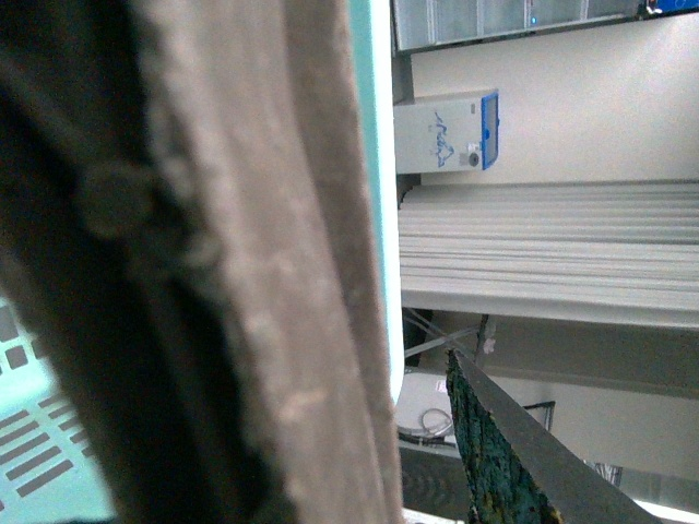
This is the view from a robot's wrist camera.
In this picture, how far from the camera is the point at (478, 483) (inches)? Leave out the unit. 3
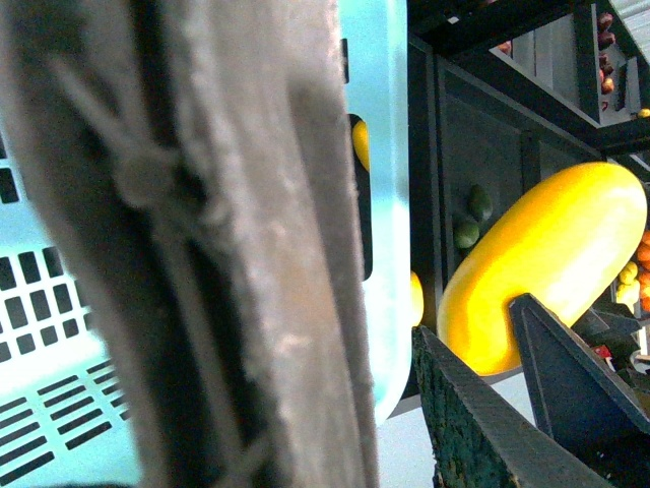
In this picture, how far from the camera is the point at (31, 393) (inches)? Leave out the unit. 10
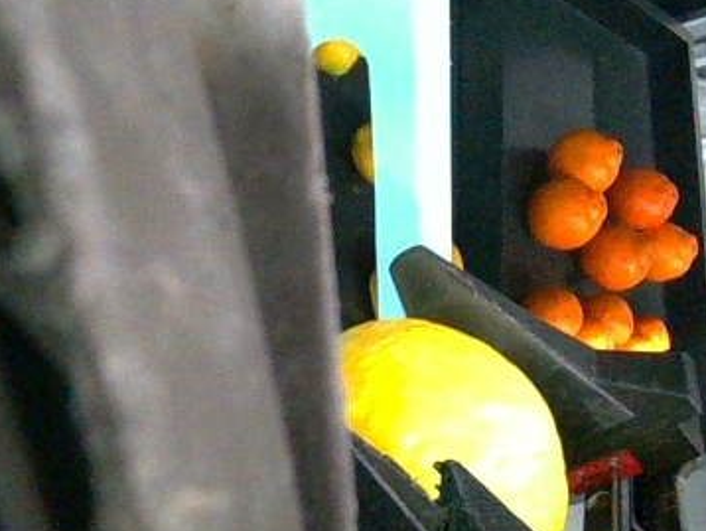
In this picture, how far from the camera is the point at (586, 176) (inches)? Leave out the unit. 39
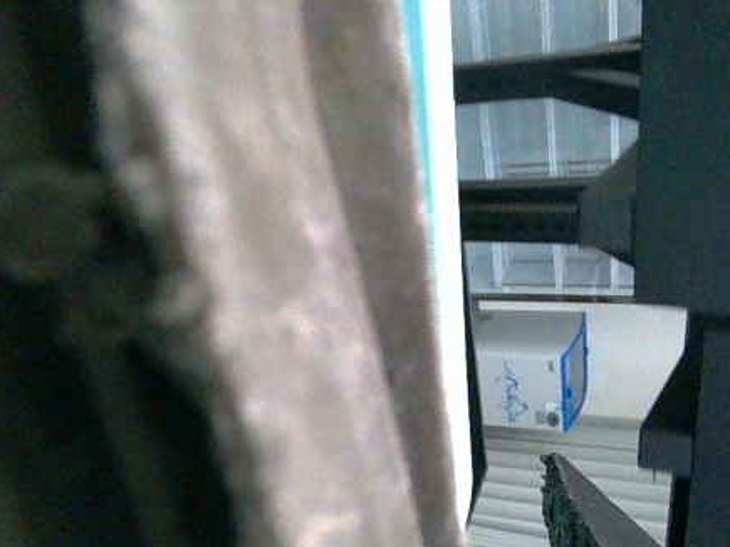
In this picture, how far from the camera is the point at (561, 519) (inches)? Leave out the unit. 4
